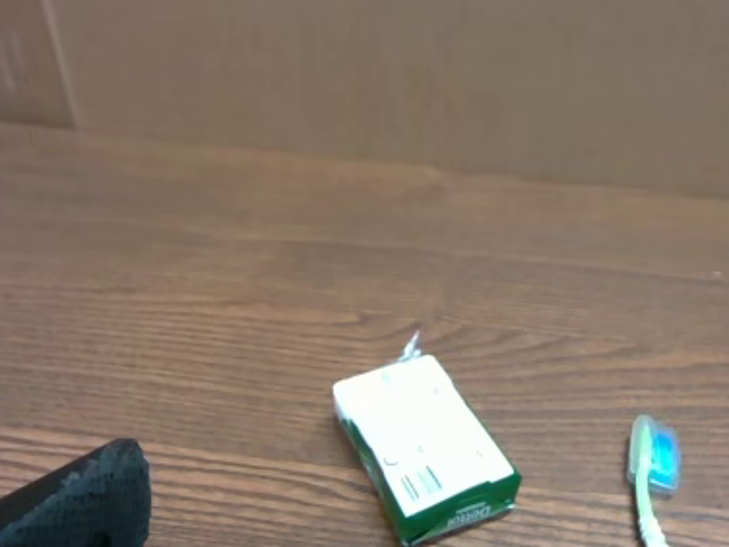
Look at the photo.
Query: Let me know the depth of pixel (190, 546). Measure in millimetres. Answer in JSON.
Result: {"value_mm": 279}
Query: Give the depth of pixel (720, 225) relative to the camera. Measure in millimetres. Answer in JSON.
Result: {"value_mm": 513}
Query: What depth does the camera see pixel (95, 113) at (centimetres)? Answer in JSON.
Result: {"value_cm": 66.5}
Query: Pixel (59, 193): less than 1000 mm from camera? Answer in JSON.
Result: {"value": true}
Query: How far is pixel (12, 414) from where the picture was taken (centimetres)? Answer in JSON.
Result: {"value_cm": 34.7}
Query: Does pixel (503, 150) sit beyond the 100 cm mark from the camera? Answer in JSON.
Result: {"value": false}
